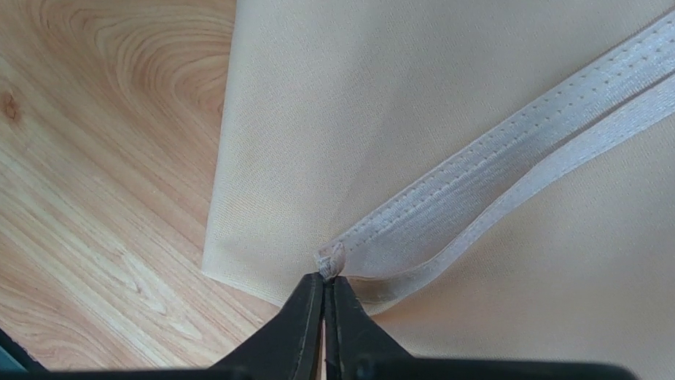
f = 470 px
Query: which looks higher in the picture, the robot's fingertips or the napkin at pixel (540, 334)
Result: In the picture, the robot's fingertips appear higher than the napkin at pixel (540, 334).
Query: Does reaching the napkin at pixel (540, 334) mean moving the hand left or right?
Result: Compared with the jaws, the napkin at pixel (540, 334) is off to the right.
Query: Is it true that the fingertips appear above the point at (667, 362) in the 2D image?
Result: Yes.
